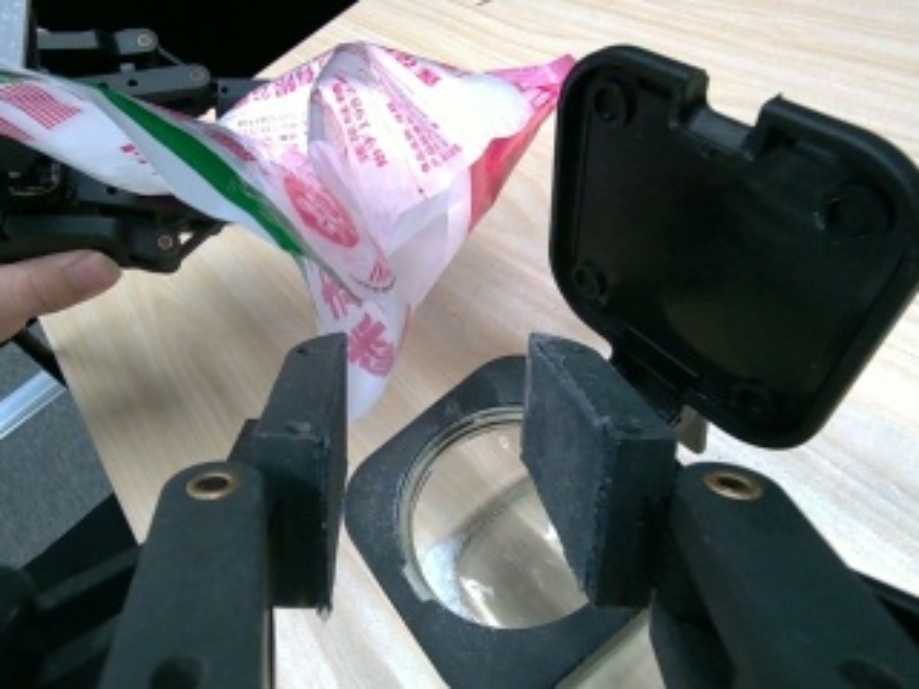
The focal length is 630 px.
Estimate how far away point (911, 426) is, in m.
0.21
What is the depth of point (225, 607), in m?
0.05
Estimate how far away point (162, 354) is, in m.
0.34
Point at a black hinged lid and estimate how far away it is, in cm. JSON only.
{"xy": [745, 236], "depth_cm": 11.1}
